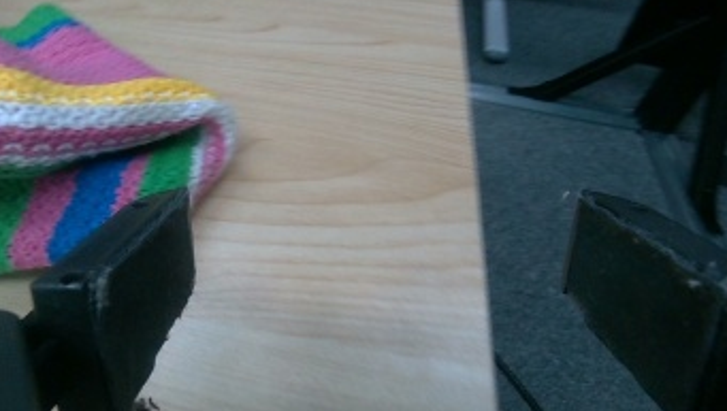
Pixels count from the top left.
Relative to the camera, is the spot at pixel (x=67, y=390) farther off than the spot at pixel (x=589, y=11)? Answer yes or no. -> no
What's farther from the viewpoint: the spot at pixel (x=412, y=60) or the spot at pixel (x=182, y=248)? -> spot at pixel (x=412, y=60)
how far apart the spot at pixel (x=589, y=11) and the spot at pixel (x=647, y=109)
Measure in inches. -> 26.8
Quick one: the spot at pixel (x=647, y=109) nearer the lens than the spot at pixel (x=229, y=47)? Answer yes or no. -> no
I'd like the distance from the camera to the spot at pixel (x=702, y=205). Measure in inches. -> 40.7
